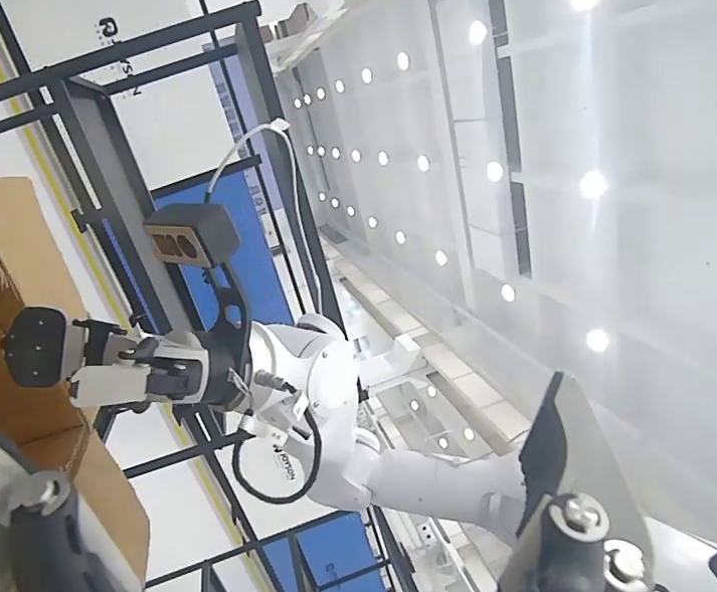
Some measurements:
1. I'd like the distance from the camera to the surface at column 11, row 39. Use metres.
2.43m
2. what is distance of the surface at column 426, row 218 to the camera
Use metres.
6.87m
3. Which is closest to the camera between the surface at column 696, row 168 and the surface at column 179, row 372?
the surface at column 179, row 372
